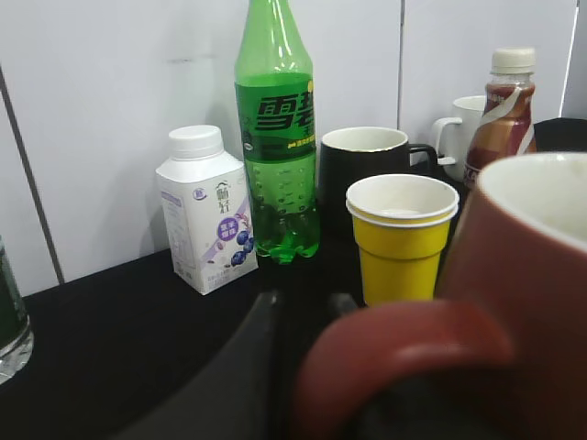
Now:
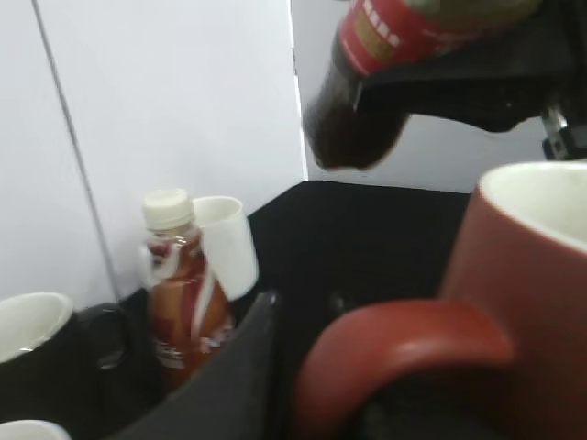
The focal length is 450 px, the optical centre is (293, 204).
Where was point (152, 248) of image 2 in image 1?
[493, 90]
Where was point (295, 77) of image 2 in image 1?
[578, 9]
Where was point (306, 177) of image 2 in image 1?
[562, 116]
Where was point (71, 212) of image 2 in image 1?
[387, 84]
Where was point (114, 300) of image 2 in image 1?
hidden
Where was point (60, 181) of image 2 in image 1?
[386, 56]
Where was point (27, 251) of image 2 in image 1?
[356, 105]
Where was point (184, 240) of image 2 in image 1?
[525, 86]
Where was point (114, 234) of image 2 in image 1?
[407, 112]
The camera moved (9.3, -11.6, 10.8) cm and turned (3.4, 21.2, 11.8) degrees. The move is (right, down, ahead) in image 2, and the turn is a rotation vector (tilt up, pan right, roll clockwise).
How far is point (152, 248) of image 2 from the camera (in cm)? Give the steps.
In image 1: (493, 90)
Lens distortion: small
Without the rotation = (493, 90) rotated by (-3.4, -21.2, -11.8) degrees = (293, 107)
Disparity in x = 293 − 152 = 141 px
Pixels from centre = 293 − 293 = 0 px
Depth = (focal length × move right − pixels from centre × move ahead) ÷ disparity = (450 × 9.3 − 0 × 10.8) ÷ 141 = (4185 − 0) ÷ 141 = 4185 ÷ 141 = 29.7 cm
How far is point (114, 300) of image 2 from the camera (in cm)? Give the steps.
In image 1: hidden, so can't triangulate
Depth by eye ≈ 47.7 cm
